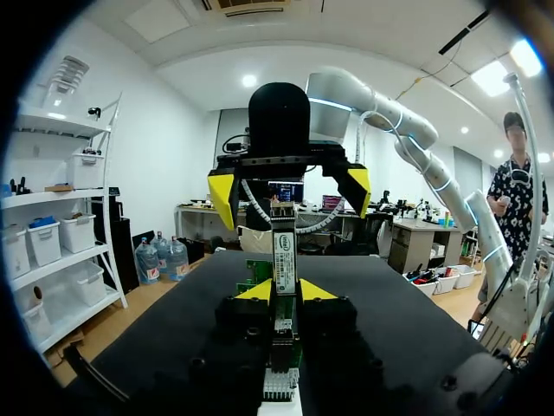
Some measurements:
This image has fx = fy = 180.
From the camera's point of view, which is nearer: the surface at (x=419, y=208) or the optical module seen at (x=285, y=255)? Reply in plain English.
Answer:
Comparing the surface at (x=419, y=208) with the optical module seen at (x=285, y=255), the nearer to the camera is the optical module seen at (x=285, y=255).
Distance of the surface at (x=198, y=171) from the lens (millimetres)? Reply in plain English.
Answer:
The distance from the camera to the surface at (x=198, y=171) is 3074 millimetres.
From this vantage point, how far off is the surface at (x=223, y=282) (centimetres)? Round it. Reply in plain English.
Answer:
The depth of the surface at (x=223, y=282) is 45 centimetres.
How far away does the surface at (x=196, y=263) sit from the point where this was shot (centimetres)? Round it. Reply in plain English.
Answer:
The surface at (x=196, y=263) is at a depth of 220 centimetres.
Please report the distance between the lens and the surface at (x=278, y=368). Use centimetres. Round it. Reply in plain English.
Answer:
From the lens, the surface at (x=278, y=368) is about 10 centimetres away.
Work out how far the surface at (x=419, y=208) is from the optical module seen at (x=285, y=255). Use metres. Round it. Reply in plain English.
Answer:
The distance of the surface at (x=419, y=208) from the optical module seen at (x=285, y=255) is about 3.22 metres.
